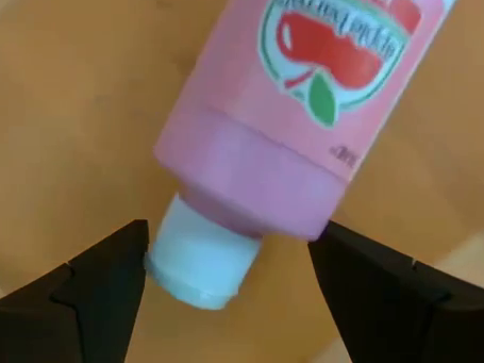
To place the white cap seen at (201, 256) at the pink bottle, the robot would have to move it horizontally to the right in the image.
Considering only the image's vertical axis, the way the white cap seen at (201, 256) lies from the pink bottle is down.
